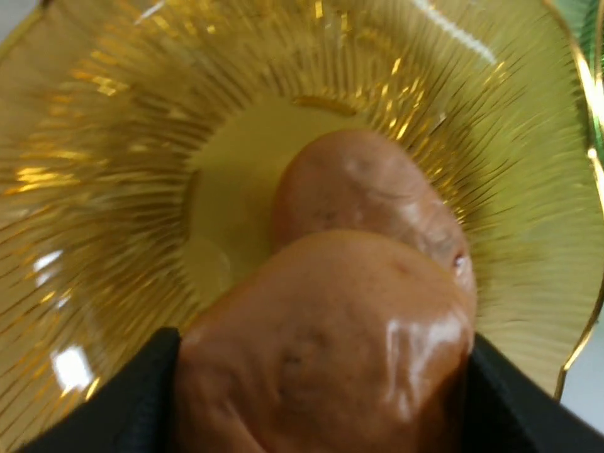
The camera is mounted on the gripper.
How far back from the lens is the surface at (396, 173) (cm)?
19.1
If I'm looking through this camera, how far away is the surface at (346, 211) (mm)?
187
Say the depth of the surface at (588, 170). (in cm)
25.1
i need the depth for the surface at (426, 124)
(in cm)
25.0
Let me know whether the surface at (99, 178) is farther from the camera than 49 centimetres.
No.
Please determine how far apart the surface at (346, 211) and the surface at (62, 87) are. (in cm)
10.0
